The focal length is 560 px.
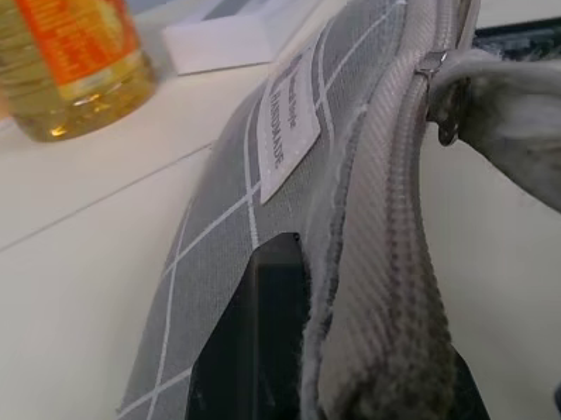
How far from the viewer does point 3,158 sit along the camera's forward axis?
343mm

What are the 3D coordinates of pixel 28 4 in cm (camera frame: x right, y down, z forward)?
(-13.9, -11.3, 29.8)

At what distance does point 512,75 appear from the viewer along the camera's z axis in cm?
7.1

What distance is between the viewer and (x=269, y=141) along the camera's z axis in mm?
141

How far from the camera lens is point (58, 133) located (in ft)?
1.111

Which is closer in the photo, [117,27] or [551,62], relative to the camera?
[551,62]

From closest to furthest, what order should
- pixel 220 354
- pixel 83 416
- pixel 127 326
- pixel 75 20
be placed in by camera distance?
pixel 220 354, pixel 83 416, pixel 127 326, pixel 75 20

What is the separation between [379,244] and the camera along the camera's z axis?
6.1 cm

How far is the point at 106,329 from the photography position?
7.01 inches

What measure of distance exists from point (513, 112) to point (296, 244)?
3.4 cm

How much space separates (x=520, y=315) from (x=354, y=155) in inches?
3.30

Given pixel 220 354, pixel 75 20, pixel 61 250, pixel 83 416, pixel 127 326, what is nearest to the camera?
pixel 220 354

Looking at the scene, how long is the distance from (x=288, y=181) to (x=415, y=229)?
0.064 meters

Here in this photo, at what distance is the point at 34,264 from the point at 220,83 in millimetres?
172

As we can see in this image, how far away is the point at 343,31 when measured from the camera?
140 mm

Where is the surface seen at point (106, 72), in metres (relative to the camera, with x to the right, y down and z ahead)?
(-0.105, -0.083, 0.330)

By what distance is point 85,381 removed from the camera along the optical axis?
0.160 metres

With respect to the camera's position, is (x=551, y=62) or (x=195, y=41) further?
(x=195, y=41)

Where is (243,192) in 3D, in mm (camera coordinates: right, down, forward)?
(-9, -4, 138)

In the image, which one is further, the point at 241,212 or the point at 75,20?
the point at 75,20

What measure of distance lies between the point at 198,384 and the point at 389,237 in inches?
1.09

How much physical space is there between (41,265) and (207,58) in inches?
7.65

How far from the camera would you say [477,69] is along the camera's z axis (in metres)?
0.074
